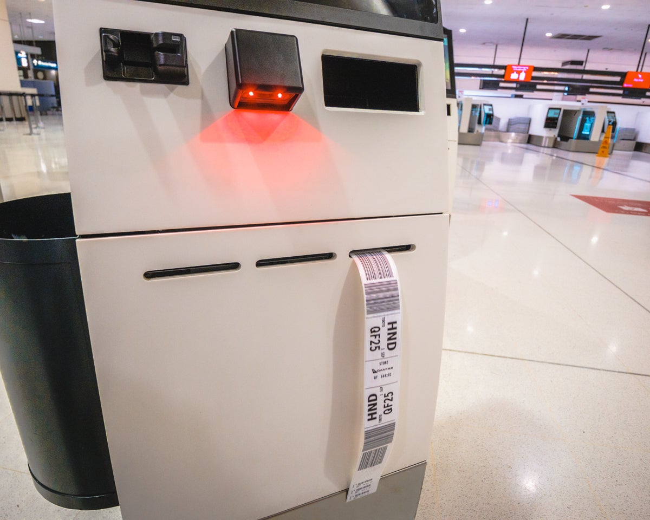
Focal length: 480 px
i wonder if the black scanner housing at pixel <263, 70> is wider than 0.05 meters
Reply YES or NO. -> YES.
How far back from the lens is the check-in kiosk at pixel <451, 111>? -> 1.59 meters.
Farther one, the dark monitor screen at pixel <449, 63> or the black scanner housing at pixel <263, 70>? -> The dark monitor screen.
